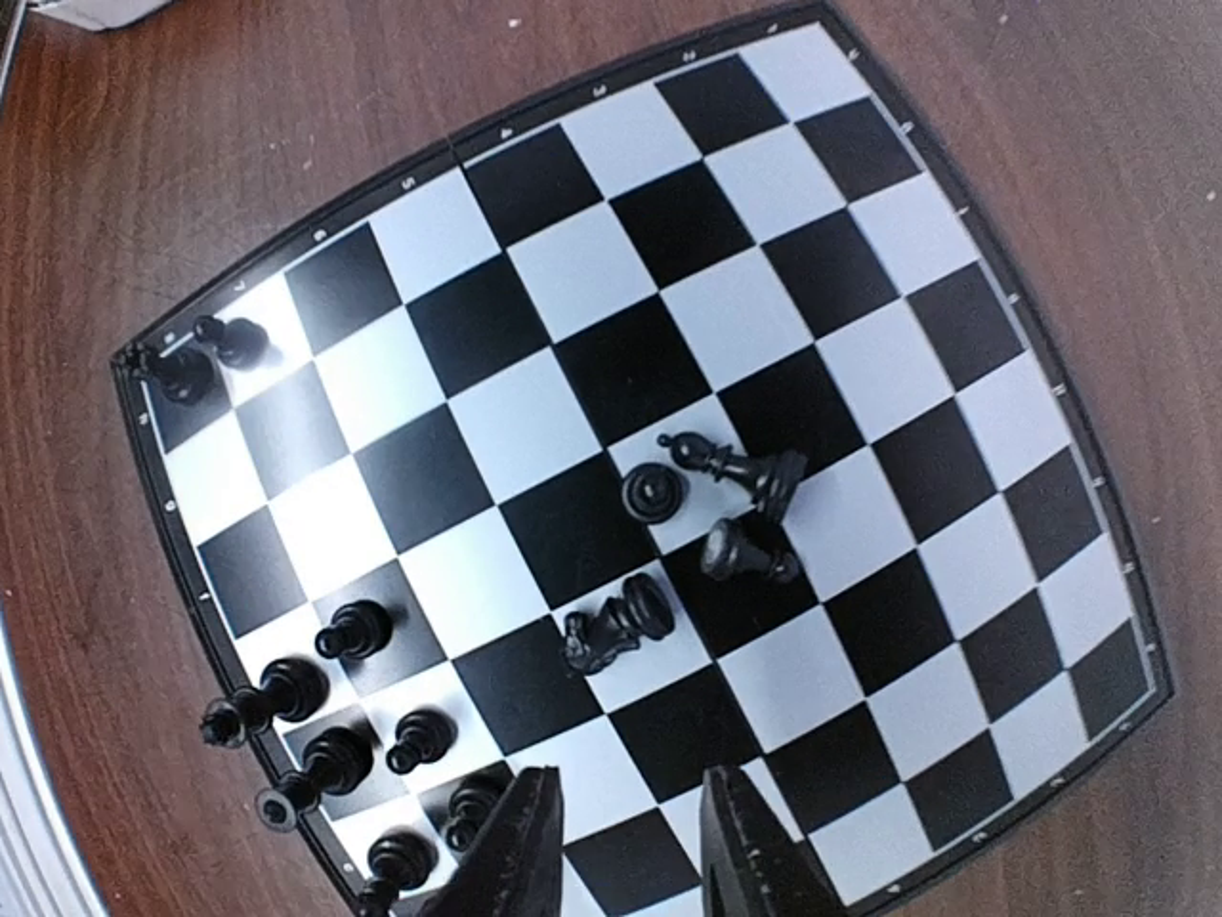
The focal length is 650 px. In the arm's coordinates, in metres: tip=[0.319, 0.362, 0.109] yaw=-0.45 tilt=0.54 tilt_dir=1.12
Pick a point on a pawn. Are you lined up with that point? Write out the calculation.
Pawn: at (728, 554)
Spot straight below the gripper: (629, 695)
Error right in the picture: about 0.024 m
Error up in the picture: about 0.037 m
Picture right, in the arm's axes = (cos(yaw), sin(yaw)) = (cos(-0.45), sin(-0.45)) = (0.900, -0.435)
Picture up, in the arm's axes = (-sin(yaw), cos(yaw)) = (0.435, 0.900)
Move = error right * picture right + error up * picture up = 0.024 * (0.900, -0.435) + 0.037 * (0.435, 0.900) = (0.038, 0.023) m
Goal = tip + move = (0.319, 0.362) + (0.038, 0.023) = (0.357, 0.385) m
Distance to move = sqrt(0.038^2 + 0.023^2) = 0.044 m
Lined up (within 0.02 m)? 0.044 >= 0.02, so no
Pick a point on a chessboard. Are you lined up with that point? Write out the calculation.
Chessboard: at (718, 239)
Spot straight below the gripper: (629, 695)
Error right in the picture: about 0.027 m
Error up in the picture: about 0.123 m
Picture right, in the arm's axes = (cos(yaw), sin(yaw)) = (cos(-0.45), sin(-0.45)) = (0.900, -0.435)
Picture up, in the arm's axes = (-sin(yaw), cos(yaw)) = (0.435, 0.900)
Move = error right * picture right + error up * picture up = 0.027 * (0.900, -0.435) + 0.123 * (0.435, 0.900) = (0.078, 0.099) m
Goal = tip + move = (0.319, 0.362) + (0.078, 0.099) = (0.397, 0.461) m
Distance to move = sqrt(0.078^2 + 0.099^2) = 0.126 m
Lined up (within 0.02 m)? 0.126 >= 0.02, so no
